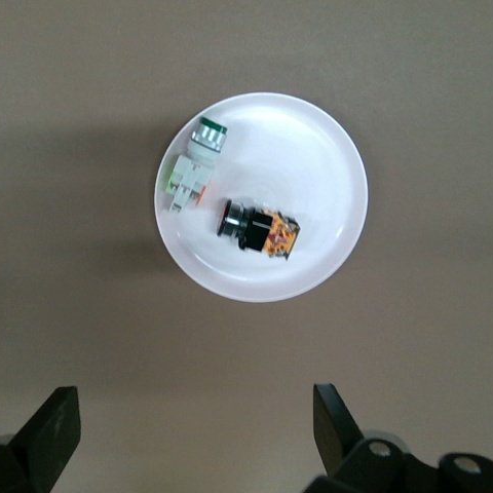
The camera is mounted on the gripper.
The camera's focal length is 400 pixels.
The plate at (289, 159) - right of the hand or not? Yes.
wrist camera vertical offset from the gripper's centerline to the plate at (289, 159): Up: 0.115 metres.
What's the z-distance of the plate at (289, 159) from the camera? Approximately 0.347 metres.
